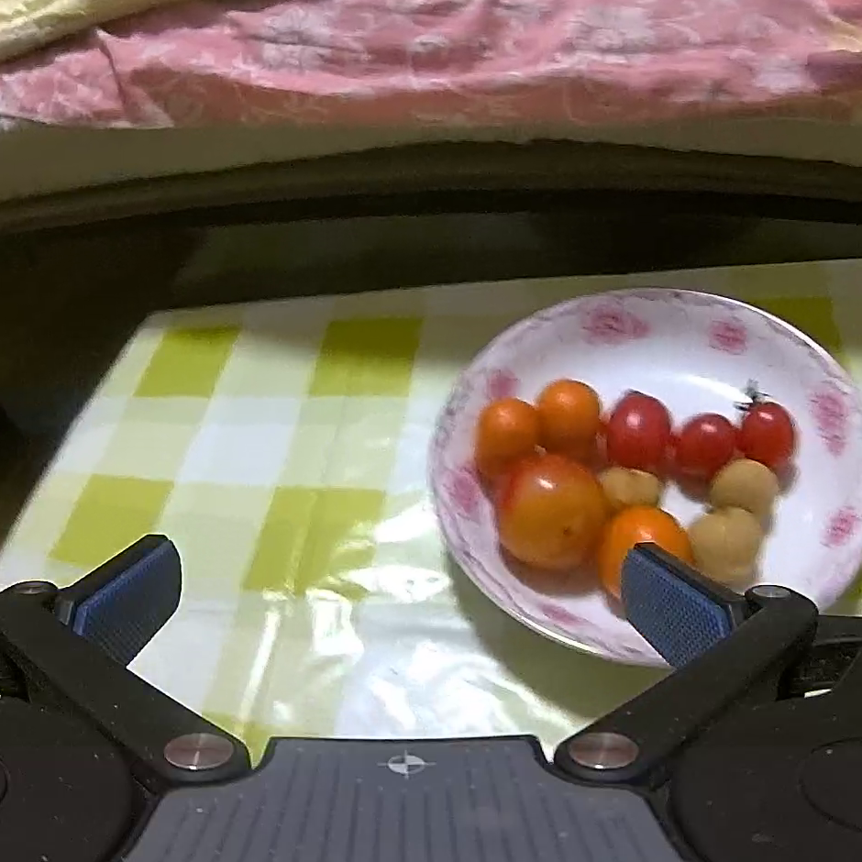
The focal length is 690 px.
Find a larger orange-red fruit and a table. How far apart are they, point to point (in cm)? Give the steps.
Larger orange-red fruit: pixel (553, 513), depth ≈ 23.4 cm
Table: pixel (260, 450), depth ≈ 34.0 cm
Offset across the image ≈ 12.5 cm
Depth offset = 34.0 - 23.4 = 10.6 cm
Straight-line distance = sqrt(offset across the image^2 + depth offset^2) = sqrt(12.5^2 + 10.6^2) = 16.4 cm
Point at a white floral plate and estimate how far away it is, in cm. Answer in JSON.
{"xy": [838, 414], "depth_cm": 25.1}
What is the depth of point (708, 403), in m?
0.294
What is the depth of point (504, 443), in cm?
26.7
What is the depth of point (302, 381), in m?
0.369
